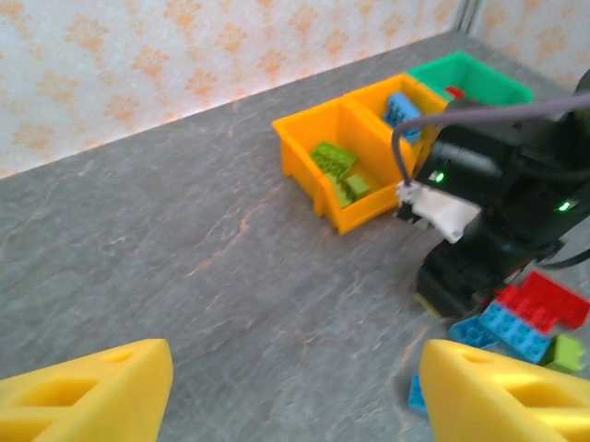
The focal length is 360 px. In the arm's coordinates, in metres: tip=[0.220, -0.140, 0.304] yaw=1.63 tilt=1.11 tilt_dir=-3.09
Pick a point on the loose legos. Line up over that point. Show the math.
Loose legos: pixel (532, 319)
Going straight down, the gripper lands: below the picture
Offset right in the picture: about 0.251 m
Offset up in the picture: about 0.124 m
Picture right, in the arm's axes = (cos(yaw), sin(yaw)) = (cos(1.63), sin(1.63)) = (-0.059, 0.998)
Picture up, in the arm's axes = (-sin(yaw), cos(yaw)) = (-0.998, -0.059)
Move = offset right * picture right + offset up * picture up = 0.251 * (-0.059, 0.998) + 0.124 * (-0.998, -0.059) = (-0.139, 0.243) m
New position = tip + move = (0.220, -0.140) + (-0.139, 0.243) = (0.081, 0.103) m
Distance to move = sqrt((-0.139)^2 + 0.243^2) = 0.280 m
Lined up before the move (within 0.02 m)? 0.280 >= 0.02, so no
